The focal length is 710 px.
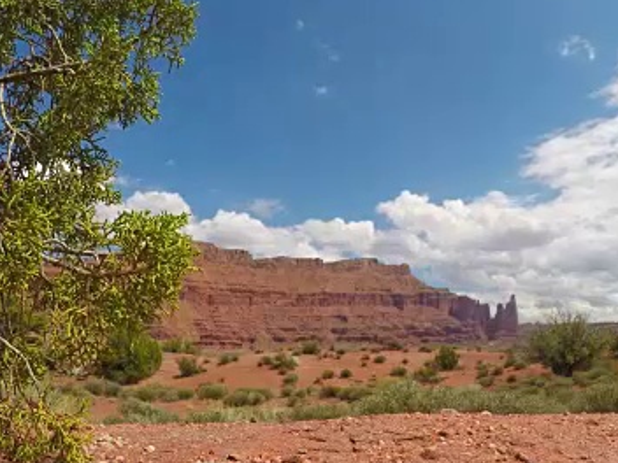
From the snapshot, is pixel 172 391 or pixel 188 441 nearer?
pixel 188 441

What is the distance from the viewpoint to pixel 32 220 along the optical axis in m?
5.62

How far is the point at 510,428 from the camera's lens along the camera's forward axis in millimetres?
8894

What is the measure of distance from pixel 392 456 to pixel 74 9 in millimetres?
5790

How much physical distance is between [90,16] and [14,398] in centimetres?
380

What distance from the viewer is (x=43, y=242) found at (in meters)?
5.75

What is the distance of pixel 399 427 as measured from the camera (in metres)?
8.97

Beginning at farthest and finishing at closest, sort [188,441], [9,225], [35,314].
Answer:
1. [188,441]
2. [35,314]
3. [9,225]

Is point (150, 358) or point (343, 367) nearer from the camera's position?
point (150, 358)

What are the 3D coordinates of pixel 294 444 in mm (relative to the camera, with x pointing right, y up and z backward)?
(-156, -2482, -8329)

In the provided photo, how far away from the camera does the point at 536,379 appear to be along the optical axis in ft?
91.3

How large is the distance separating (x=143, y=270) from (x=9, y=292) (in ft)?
3.31

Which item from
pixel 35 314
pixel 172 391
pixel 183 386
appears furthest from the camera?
pixel 183 386

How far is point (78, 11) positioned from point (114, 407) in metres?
15.9

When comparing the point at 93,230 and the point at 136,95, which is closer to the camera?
the point at 93,230

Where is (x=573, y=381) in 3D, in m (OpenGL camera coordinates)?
(10.13, -5.78, -26.11)

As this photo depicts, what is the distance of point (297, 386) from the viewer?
32.7 m

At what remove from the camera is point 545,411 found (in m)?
12.5

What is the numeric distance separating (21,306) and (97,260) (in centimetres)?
70

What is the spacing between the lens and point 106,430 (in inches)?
366

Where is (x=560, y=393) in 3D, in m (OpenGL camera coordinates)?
(7.74, -5.01, -20.97)

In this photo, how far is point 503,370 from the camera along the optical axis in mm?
32031

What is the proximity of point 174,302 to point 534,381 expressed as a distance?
78.2 feet
